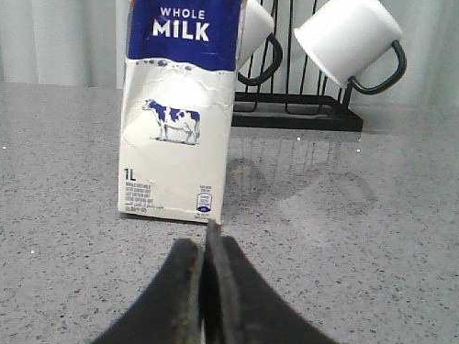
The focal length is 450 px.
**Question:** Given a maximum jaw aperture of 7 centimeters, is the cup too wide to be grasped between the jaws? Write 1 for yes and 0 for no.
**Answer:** 1

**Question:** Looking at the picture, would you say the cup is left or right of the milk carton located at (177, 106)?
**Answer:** Right

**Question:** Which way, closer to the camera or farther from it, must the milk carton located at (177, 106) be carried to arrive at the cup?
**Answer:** Farther

